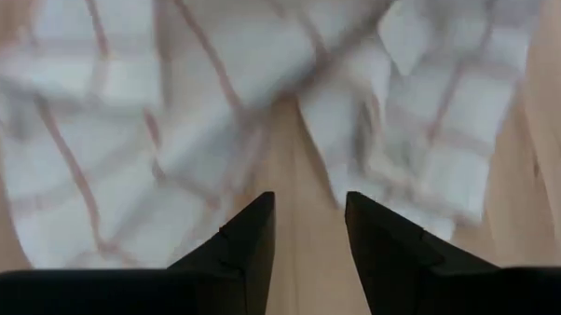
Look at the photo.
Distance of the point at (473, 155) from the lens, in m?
Approx. 0.223 metres
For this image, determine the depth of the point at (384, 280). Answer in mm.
Approx. 75 millimetres
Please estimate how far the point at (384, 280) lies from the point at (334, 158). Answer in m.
Approx. 0.150 metres
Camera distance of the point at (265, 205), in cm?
Approx. 9.1 centimetres
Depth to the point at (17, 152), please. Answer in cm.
Approx. 21.1 centimetres
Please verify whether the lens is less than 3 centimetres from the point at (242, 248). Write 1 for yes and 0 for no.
0
